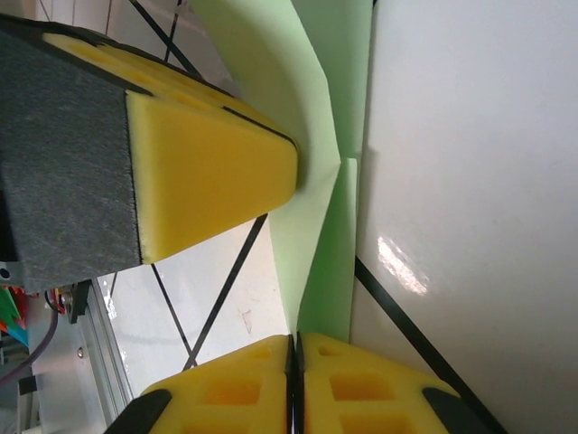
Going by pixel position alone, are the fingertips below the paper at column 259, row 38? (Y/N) Y.
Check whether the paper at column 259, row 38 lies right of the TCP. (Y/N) N
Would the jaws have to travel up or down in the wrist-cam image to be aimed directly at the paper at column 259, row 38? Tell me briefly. Up, in its own frame.
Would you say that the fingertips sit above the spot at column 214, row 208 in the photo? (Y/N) N.
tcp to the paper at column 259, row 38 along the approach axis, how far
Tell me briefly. 0.041 metres ahead.
